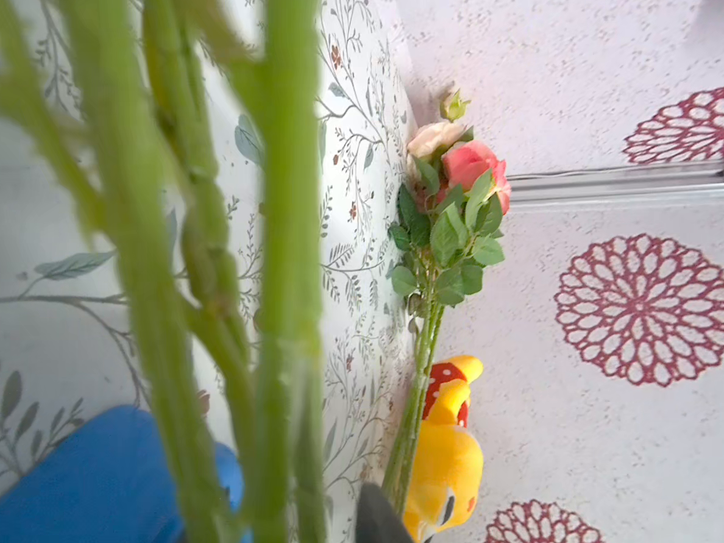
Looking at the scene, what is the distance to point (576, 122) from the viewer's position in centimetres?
58.7

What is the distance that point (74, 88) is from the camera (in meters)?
0.10

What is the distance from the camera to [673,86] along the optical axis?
51.5 cm

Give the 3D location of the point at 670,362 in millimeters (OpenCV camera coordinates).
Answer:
(418, 119, 633)

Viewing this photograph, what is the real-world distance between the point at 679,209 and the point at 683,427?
0.947ft

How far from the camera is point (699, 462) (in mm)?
597

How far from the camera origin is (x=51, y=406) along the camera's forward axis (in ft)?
0.32

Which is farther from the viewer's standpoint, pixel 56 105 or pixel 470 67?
pixel 470 67

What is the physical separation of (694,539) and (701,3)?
0.57 meters

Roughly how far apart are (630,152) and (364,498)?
697mm

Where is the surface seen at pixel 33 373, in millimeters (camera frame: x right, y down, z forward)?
(-85, 25, 94)

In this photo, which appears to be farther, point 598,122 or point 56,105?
point 598,122

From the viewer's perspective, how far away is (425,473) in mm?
410

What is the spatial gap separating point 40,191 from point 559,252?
28.75 inches

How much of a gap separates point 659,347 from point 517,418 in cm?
21.3

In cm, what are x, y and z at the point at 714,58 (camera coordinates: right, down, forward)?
(35.4, -20.3, 47.8)

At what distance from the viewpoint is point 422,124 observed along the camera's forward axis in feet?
1.76

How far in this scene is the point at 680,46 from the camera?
0.46 metres

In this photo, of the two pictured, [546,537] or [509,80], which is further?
[546,537]

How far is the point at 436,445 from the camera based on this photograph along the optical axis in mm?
427

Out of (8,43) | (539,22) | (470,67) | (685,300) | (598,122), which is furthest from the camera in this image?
(685,300)

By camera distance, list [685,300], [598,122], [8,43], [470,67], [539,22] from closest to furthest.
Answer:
1. [8,43]
2. [539,22]
3. [470,67]
4. [598,122]
5. [685,300]

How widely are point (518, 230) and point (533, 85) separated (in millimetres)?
262
